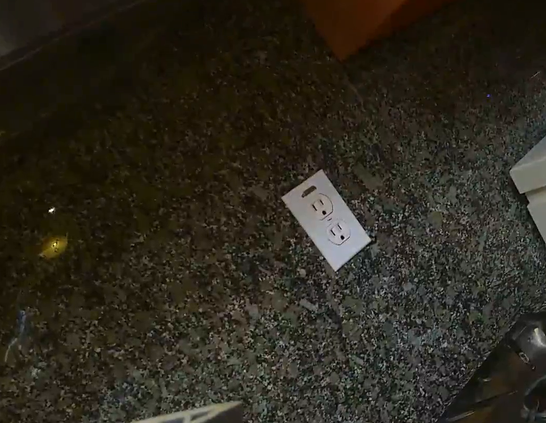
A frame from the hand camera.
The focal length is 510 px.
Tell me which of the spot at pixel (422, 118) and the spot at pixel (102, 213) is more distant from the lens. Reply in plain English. The spot at pixel (422, 118) lies farther out.
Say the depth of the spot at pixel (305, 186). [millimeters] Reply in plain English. Roughly 647 millimeters.
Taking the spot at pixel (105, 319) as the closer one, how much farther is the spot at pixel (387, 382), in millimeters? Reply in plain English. Around 86 millimeters deeper.
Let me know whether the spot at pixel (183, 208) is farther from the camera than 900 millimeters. No
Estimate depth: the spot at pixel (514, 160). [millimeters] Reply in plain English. It's roughly 789 millimeters from the lens.
